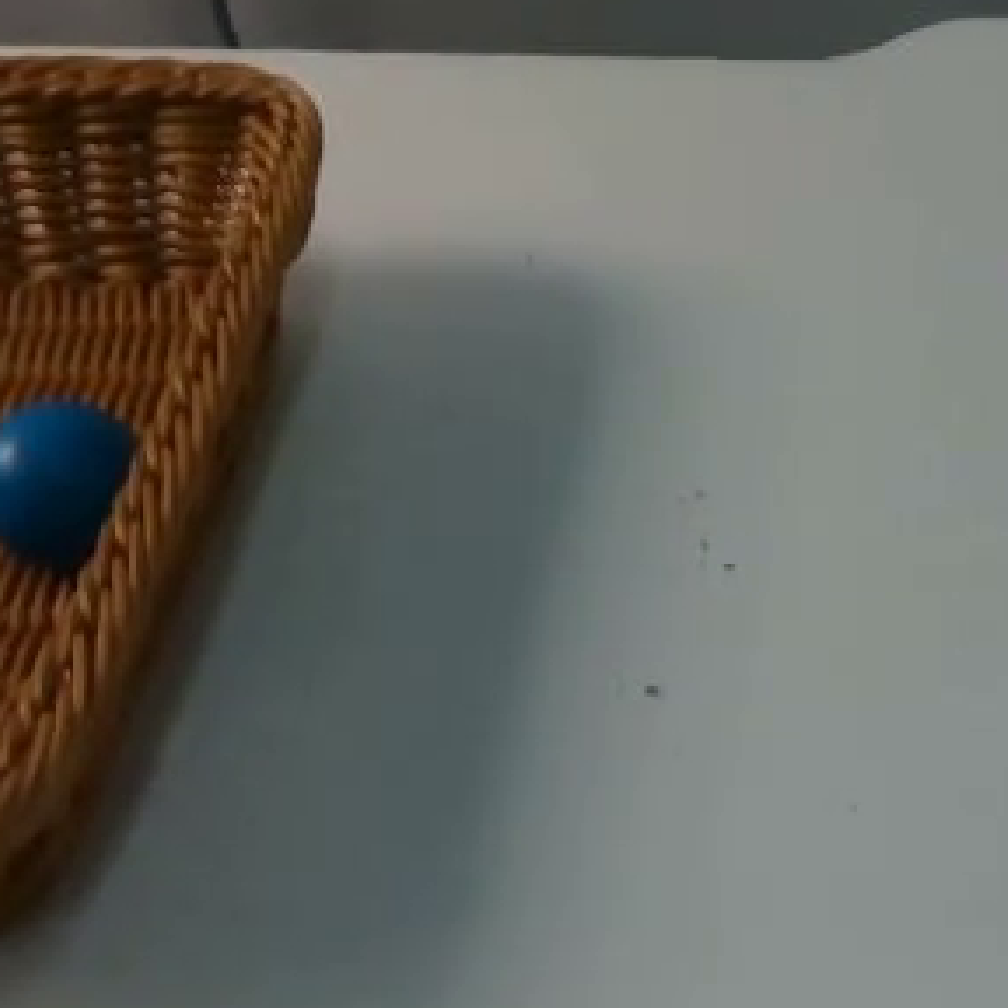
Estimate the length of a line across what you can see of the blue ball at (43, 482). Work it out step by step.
True size ~ 4.0 cm
Opposite edges: (12, 552), (78, 405)
Size in pixels = sqrt((78 - 12)**2 + (552 - 405)**2) = 161 px
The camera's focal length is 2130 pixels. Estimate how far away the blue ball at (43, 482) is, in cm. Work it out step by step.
Depth = focal length * true size / size in pixels = 2130 * 4.0 / 161 = 52.9 cm
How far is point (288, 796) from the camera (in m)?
0.518
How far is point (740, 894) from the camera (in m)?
0.492
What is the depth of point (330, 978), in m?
0.482
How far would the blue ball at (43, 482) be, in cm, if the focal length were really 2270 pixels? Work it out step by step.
Depth = focal length * true size / size in pixels = 2270 * 4.0 / 161 = 56.4 cm
